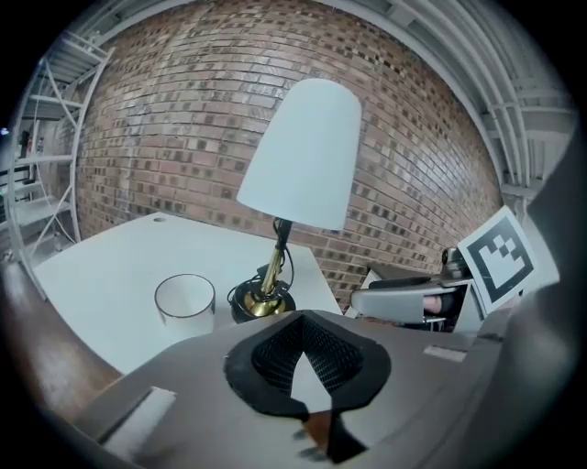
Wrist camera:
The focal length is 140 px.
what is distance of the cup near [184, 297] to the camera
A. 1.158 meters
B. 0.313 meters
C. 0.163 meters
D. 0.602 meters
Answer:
C
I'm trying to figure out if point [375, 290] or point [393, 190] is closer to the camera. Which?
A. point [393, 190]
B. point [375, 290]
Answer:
B
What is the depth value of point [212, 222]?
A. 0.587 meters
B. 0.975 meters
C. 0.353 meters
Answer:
A
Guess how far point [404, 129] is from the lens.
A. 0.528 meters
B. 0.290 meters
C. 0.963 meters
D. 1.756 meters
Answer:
A
